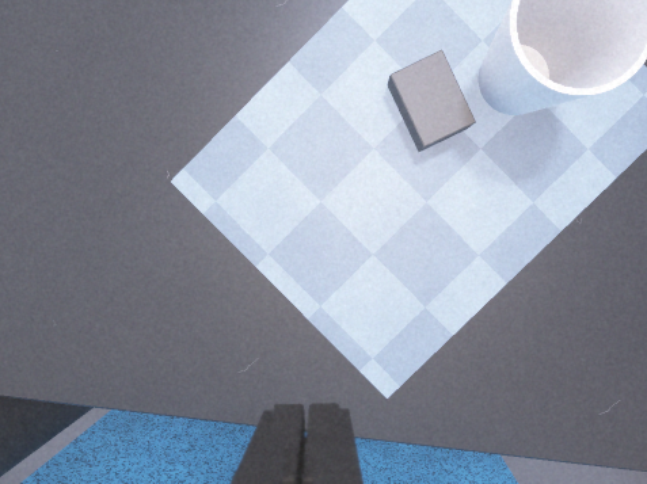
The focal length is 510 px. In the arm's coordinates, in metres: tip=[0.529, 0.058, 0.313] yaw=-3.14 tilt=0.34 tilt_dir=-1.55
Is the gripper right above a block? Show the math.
Block: pixel (430, 101)
Where the gripper would land: (336, 284)
Gap right in the picture ≈ 0.060 m
Gap up in the picture ≈ 0.115 m
Picture right, in the arm's axes = (cos(yaw), sin(yaw)) = (cos(-3.14), sin(-3.14)) = (-1.000, -0.002)
Picture up, in the arm's axes = (-sin(yaw), cos(yaw)) = (0.002, -1.000)
Move = gap right × picture right + gap up × picture up = 0.060 × (-1.000, -0.002) + 0.115 × (0.002, -1.000) = (-0.060, -0.115) m
Goal = tip + move = (0.529, 0.058) + (-0.060, -0.115) = (0.469, -0.057) m
Distance to move = √((-0.060)² + (-0.115)²) = 0.130 m
Lined up (within 0.02 m)? 0.130 ≥ 0.02, so no
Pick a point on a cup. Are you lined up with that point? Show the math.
Cup: pixel (566, 49)
Where the gripper would land: (336, 284)
Gap right in the picture ≈ 0.141 m
Gap up in the picture ≈ 0.143 m
Picture right, in the arm's axes = (cos(yaw), sin(yaw)) = (cos(-3.14), sin(-3.14)) = (-1.000, -0.002)
Picture up, in the arm's axes = (-sin(yaw), cos(yaw)) = (0.002, -1.000)
Move = gap right × picture right + gap up × picture up = 0.141 × (-1.000, -0.002) + 0.143 × (0.002, -1.000) = (-0.141, -0.143) m
Goal = tip + move = (0.529, 0.058) + (-0.141, -0.143) = (0.388, -0.085) m
Distance to move = √((-0.141)² + (-0.143)²) = 0.201 m
Lined up (within 0.02 m)? 0.201 ≥ 0.02, so no
